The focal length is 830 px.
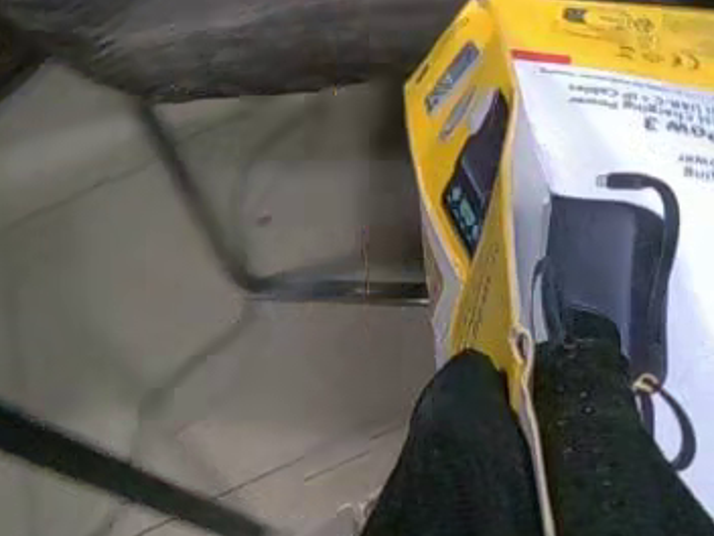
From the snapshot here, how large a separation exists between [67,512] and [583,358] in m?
0.906

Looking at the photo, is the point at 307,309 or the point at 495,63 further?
the point at 307,309

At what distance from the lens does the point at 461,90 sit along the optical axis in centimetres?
15.4

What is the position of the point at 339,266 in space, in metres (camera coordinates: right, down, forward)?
(-0.018, -0.001, 0.940)

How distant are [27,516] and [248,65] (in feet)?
1.896

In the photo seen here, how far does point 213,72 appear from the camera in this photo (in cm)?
61.8

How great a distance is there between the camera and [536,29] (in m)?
0.152

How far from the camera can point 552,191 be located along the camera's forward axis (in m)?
0.130

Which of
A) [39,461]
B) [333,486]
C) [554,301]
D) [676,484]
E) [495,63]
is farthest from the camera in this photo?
[333,486]

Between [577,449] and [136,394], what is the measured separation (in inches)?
36.04

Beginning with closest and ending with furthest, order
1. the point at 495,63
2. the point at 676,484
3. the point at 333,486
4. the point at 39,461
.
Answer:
the point at 676,484
the point at 495,63
the point at 39,461
the point at 333,486

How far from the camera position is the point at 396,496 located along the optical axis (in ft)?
0.235

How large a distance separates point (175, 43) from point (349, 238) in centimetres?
38.6

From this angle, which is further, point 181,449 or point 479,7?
point 181,449

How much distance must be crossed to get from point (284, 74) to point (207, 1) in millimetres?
70

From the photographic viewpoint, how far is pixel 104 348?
3.227 ft

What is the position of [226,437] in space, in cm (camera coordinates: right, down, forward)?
(-13.6, 17.8, 88.2)

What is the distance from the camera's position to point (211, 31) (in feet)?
1.957

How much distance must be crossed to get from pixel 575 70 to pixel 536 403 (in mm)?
83

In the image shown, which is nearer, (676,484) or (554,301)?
(676,484)

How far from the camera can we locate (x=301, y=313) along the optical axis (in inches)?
36.41

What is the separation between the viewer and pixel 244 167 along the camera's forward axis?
1.058 meters

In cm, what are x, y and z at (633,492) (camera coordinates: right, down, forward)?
(2.3, 1.8, 6.5)
